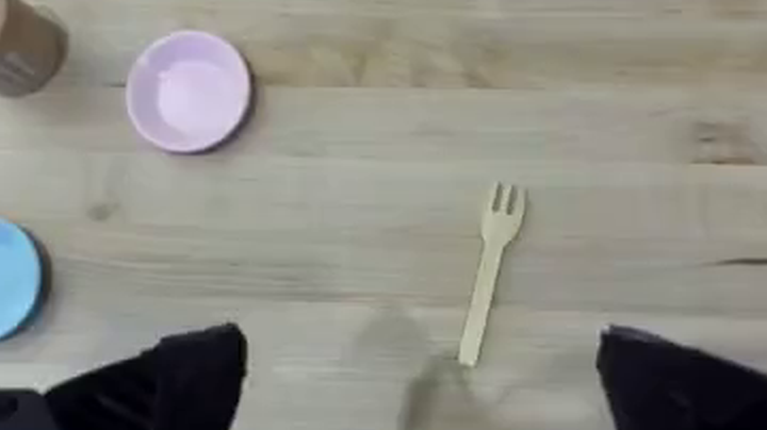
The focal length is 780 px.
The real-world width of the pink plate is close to 3.2 inches.
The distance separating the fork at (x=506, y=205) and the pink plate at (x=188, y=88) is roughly 8.4 inches.
